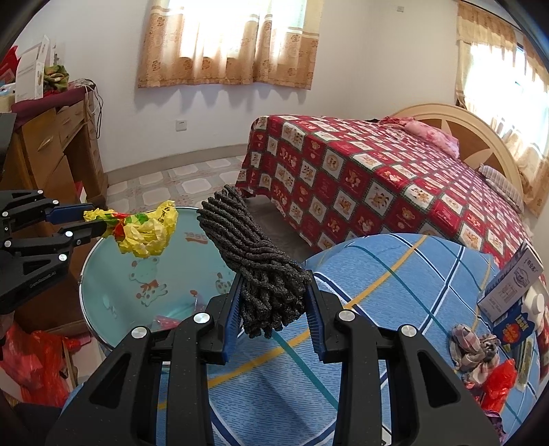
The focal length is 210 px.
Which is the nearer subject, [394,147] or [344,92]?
[394,147]

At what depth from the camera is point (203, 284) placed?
36.3 centimetres

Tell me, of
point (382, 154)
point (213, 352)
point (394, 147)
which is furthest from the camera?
point (394, 147)

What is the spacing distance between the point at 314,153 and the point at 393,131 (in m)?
1.07

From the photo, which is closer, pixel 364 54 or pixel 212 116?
pixel 212 116

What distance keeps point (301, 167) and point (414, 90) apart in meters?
2.17

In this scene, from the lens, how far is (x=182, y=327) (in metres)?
0.07

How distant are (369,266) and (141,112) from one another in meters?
1.62

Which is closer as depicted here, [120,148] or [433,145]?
[120,148]

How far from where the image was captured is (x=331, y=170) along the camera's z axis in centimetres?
67.3

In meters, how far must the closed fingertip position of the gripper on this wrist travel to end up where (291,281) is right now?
0.04

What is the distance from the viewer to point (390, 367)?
0.05 metres

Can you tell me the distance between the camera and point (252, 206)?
4.196ft

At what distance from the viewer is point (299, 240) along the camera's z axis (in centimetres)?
110.7

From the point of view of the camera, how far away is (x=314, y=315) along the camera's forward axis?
3.10 inches

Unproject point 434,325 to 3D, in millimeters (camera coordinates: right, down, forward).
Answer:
(187, 115, 168)

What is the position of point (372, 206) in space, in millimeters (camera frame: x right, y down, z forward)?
(301, -56, 580)

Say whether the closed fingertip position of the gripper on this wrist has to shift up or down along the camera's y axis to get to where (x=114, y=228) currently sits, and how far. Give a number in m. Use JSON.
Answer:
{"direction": "up", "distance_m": 0.033}

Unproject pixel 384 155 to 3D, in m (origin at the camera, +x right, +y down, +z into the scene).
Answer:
(0.400, -0.248, 0.650)

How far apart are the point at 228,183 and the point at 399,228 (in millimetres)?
1212

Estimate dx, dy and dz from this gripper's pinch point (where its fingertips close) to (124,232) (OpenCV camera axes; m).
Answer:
(-0.126, -0.030, 0.019)

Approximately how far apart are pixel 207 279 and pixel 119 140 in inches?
57.33

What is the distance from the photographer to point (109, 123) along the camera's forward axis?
102.0 centimetres

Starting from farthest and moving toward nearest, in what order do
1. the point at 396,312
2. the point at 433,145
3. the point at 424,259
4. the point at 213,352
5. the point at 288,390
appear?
the point at 433,145 > the point at 424,259 > the point at 396,312 > the point at 288,390 > the point at 213,352

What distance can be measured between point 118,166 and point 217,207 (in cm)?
164.2

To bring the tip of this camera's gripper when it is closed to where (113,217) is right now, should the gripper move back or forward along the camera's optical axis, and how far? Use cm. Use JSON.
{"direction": "forward", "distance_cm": 3.0}

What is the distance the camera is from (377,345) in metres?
0.06
